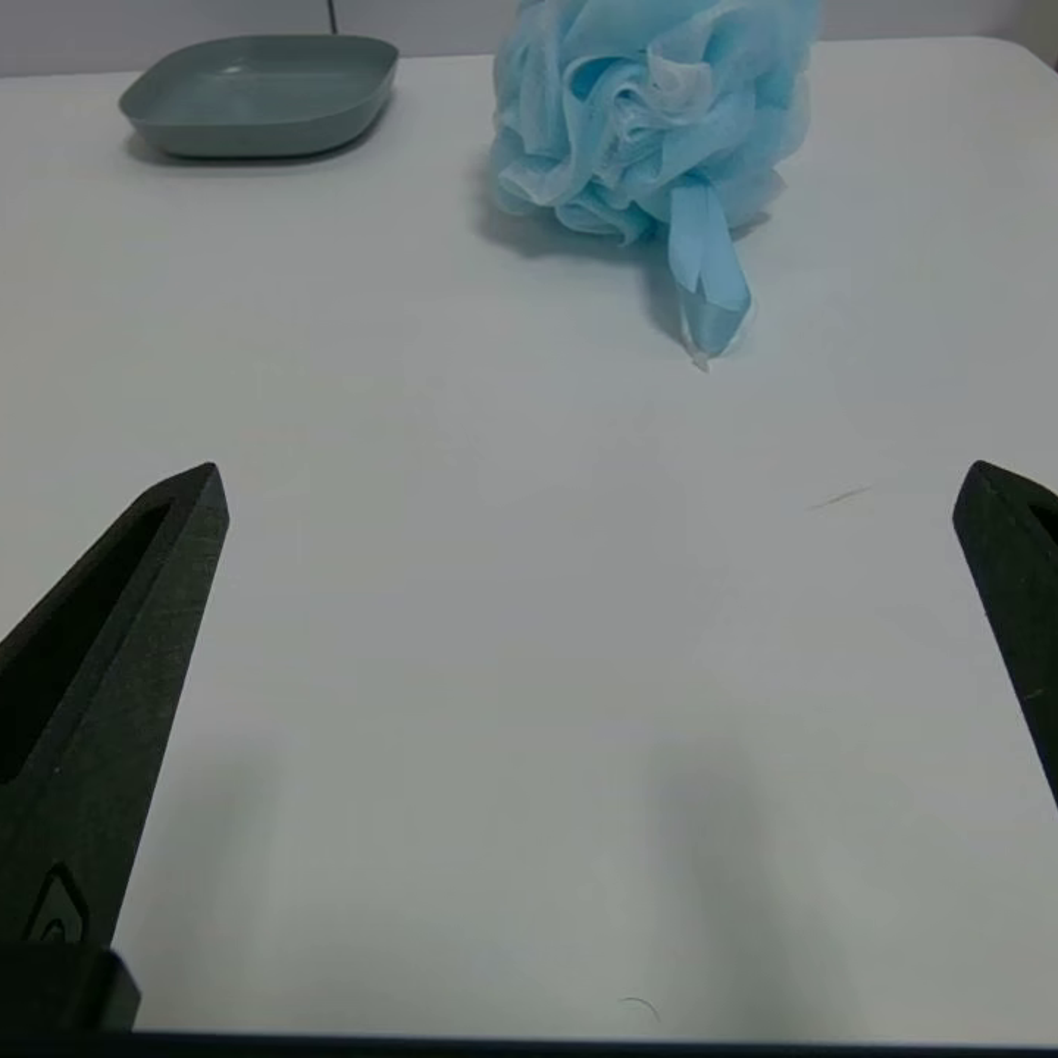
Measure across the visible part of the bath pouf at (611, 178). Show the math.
Physical size ≈ 10.8 cm
Edges: (495, 176), (775, 181)
Apparent size = sqrt((775 - 495)^2 + (181 - 176)^2) = 280 px
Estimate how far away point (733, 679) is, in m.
0.228
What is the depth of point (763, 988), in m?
0.177
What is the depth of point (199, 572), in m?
0.111
